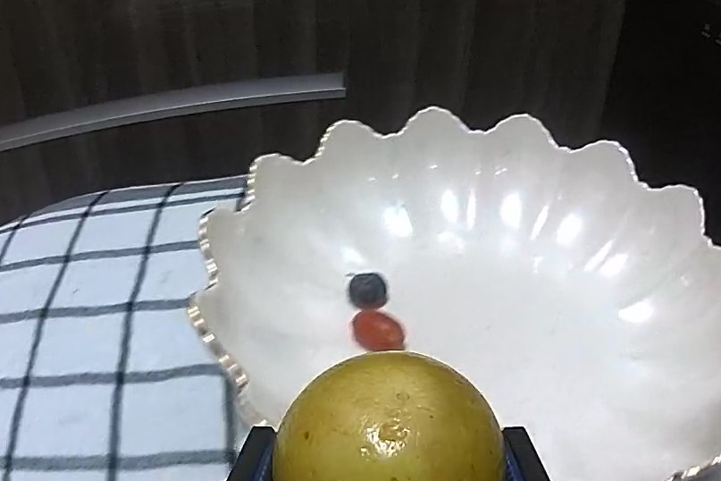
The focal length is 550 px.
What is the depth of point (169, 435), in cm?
24.8
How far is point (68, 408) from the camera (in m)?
0.253
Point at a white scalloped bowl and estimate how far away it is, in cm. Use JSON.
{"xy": [579, 291], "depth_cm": 32.0}
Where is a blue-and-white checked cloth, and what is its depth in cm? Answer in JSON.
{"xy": [37, 403], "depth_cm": 25.1}
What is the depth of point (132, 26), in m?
0.582
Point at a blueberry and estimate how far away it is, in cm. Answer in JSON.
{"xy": [365, 286], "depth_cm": 30.0}
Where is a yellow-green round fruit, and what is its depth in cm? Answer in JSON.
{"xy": [390, 448], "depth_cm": 8.9}
